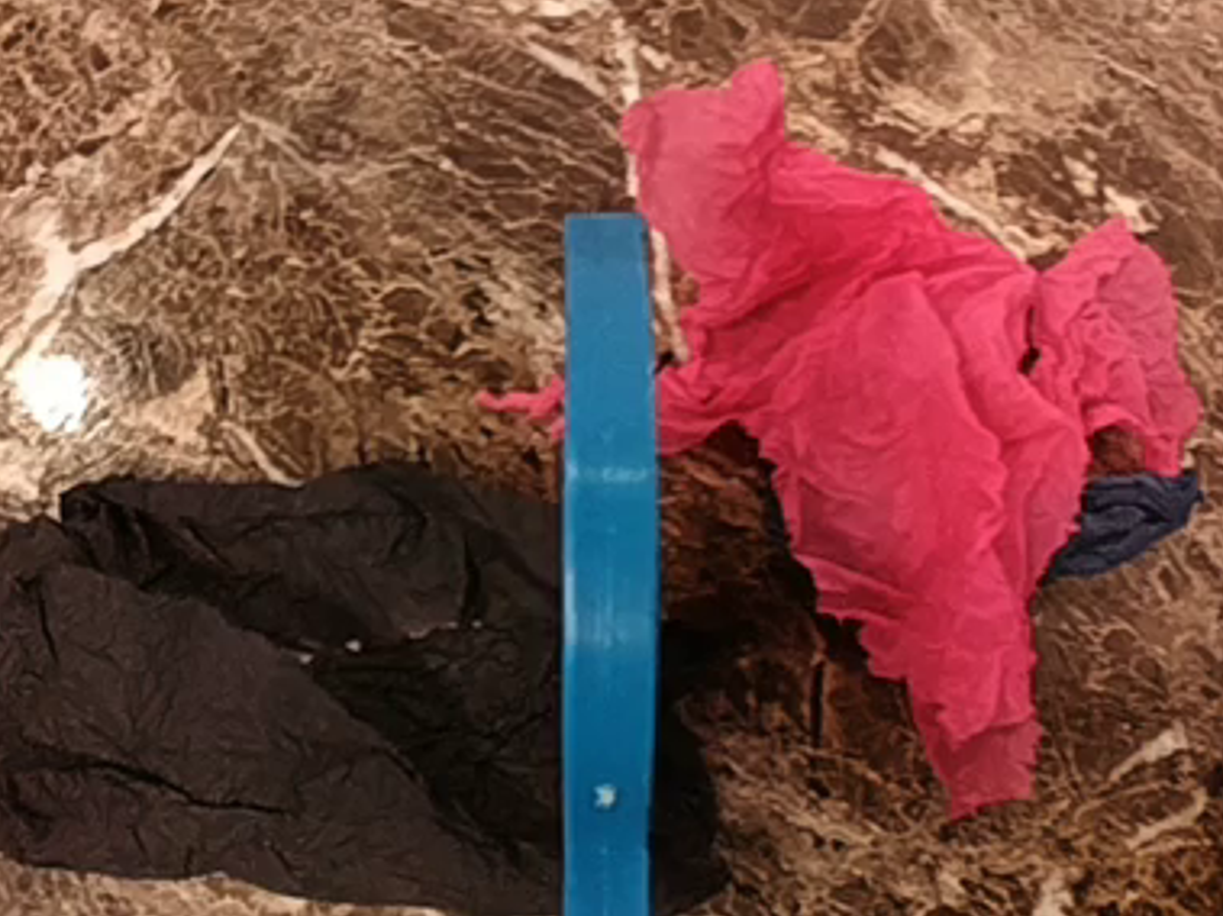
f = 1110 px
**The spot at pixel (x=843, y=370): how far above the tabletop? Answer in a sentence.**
Relative to the tabletop, the height of the spot at pixel (x=843, y=370) is 2.7 centimetres.

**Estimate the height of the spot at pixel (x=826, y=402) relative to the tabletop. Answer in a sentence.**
Relative to the tabletop, the height of the spot at pixel (x=826, y=402) is 2.7 centimetres.

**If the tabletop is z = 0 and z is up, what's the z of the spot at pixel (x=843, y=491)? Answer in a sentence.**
Measured up from the tabletop, the spot at pixel (x=843, y=491) is at 2.8 centimetres.

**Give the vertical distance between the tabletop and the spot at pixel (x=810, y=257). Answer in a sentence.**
Measured up from the tabletop, the spot at pixel (x=810, y=257) is at 1.8 centimetres.

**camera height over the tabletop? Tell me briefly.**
The lens's height over the tabletop is 20.1 centimetres.

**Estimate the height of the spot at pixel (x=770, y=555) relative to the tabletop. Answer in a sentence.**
Measured up from the tabletop, the spot at pixel (x=770, y=555) is at 0.0 centimetres.

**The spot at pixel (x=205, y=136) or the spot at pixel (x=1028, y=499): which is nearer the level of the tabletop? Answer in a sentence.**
Of the spot at pixel (x=205, y=136) and the spot at pixel (x=1028, y=499), the spot at pixel (x=205, y=136) is lower.

